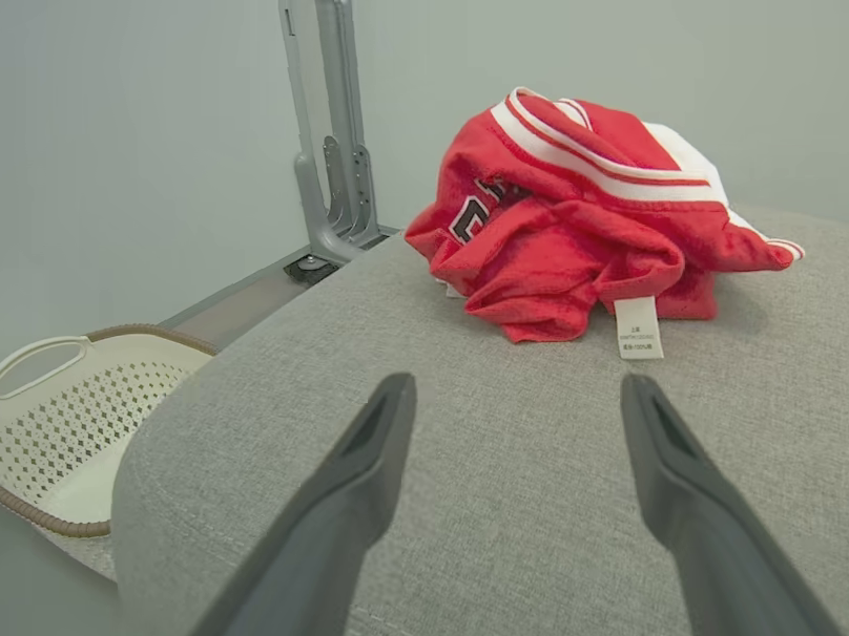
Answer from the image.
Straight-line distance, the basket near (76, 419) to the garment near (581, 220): 62.7 centimetres.
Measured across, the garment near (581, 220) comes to 16.2 centimetres.
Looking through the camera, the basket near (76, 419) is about 57.5 centimetres away.
